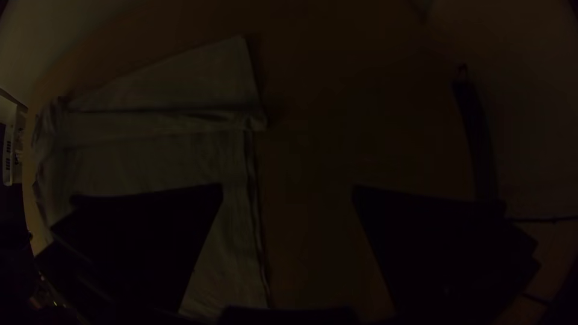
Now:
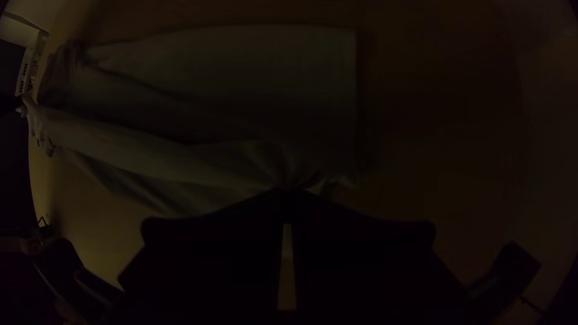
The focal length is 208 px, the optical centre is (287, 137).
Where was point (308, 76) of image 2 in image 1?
[220, 71]
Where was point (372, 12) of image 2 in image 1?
[259, 19]
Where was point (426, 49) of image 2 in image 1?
[304, 26]
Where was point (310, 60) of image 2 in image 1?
[220, 61]
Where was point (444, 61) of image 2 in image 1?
[322, 29]
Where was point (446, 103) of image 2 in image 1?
[331, 54]
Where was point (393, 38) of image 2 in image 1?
[275, 30]
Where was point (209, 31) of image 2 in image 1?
[157, 65]
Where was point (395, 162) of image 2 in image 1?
[298, 105]
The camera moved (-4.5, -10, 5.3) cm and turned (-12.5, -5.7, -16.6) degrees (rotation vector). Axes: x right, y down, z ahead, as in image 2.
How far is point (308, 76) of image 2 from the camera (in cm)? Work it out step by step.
Match in image 1: (220, 71)
Lens distortion: too large to triangulate
Depth ≈ 17.1 cm
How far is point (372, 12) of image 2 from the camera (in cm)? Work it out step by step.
Match in image 1: (259, 19)
Lens distortion: too large to triangulate
Depth ≈ 17.0 cm
